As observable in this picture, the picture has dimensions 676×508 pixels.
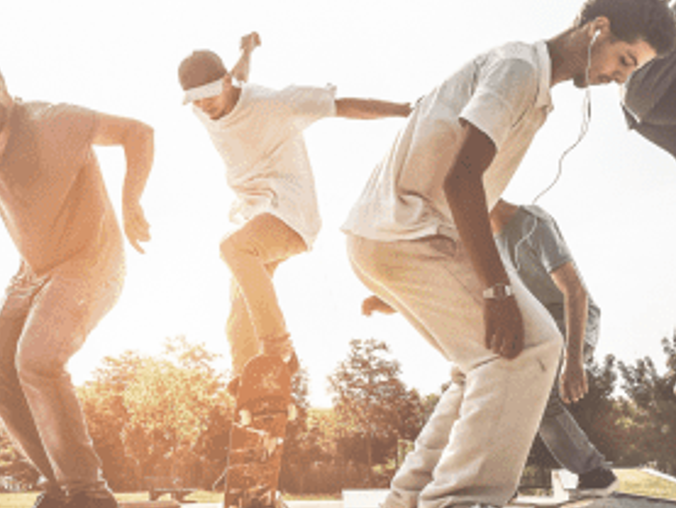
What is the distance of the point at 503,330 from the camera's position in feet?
10.3

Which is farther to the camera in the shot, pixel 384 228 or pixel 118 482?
pixel 118 482

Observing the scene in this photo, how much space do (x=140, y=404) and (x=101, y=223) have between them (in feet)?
73.1

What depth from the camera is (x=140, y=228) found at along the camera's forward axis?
14.2 feet

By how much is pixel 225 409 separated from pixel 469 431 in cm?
2288

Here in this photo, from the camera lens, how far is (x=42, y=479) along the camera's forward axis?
4598 millimetres

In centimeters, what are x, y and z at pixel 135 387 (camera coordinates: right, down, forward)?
(-577, 377, 2665)

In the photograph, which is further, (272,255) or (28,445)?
(272,255)

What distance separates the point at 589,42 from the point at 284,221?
2726mm

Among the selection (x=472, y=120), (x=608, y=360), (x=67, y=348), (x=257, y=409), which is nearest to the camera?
(x=472, y=120)

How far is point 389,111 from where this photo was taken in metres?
5.35

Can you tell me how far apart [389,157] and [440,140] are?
0.24 m

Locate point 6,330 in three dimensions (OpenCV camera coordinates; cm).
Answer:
(-158, 36, 443)

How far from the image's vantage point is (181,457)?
2563 cm

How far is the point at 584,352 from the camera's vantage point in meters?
5.78

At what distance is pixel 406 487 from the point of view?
4.05 meters

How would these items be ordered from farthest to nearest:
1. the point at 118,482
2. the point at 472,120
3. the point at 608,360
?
the point at 608,360
the point at 118,482
the point at 472,120

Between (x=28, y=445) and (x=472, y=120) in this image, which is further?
(x=28, y=445)

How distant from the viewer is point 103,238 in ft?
14.6

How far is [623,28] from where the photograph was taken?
3441 millimetres

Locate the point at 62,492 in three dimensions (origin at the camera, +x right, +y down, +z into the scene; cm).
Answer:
(-122, 105, 414)

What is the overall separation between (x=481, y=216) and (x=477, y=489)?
930 mm

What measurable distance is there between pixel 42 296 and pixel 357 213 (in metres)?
1.61
